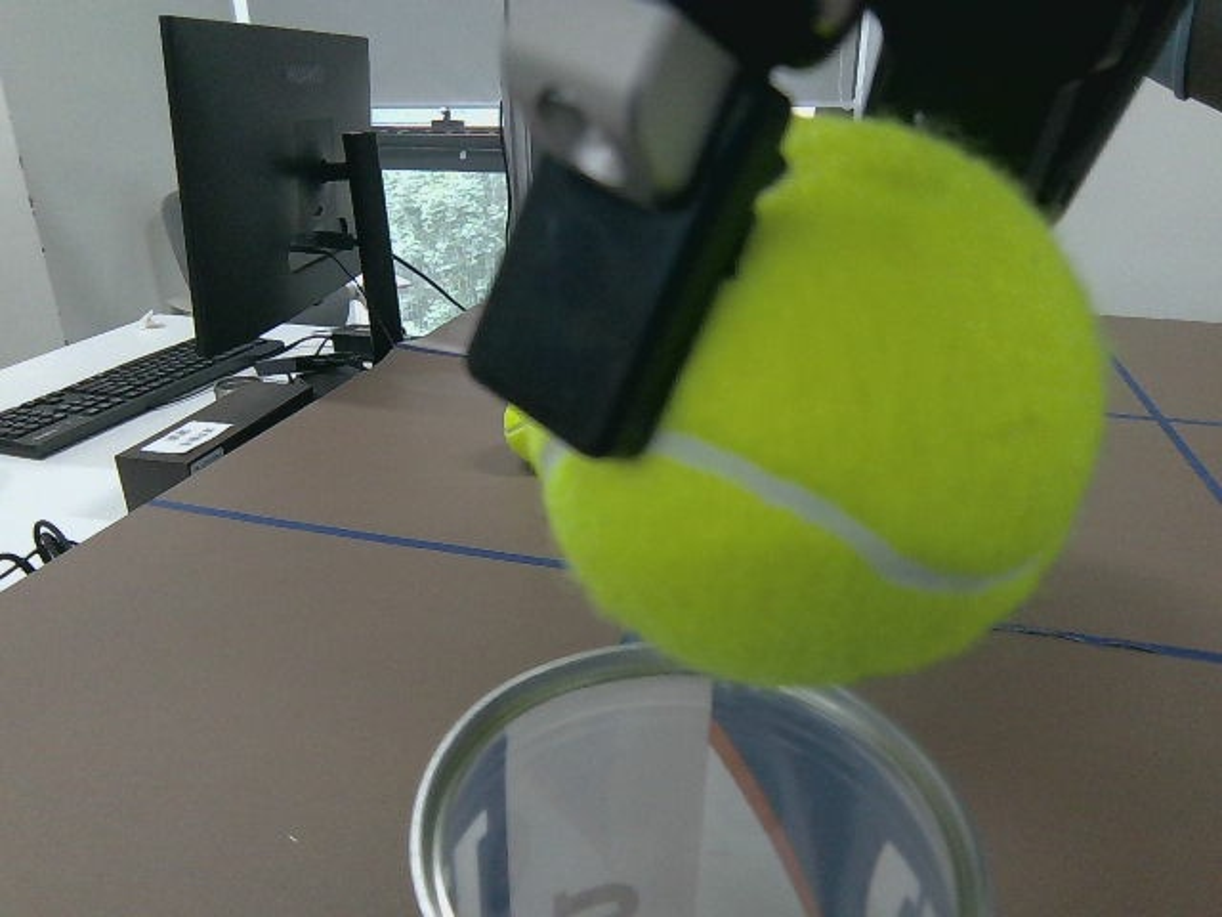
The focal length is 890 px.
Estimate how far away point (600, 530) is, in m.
0.119
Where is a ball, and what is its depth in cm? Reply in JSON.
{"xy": [854, 488], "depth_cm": 10.8}
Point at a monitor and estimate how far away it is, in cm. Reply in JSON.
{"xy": [281, 195], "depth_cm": 99.7}
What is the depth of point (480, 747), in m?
0.148
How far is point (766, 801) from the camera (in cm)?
15.6
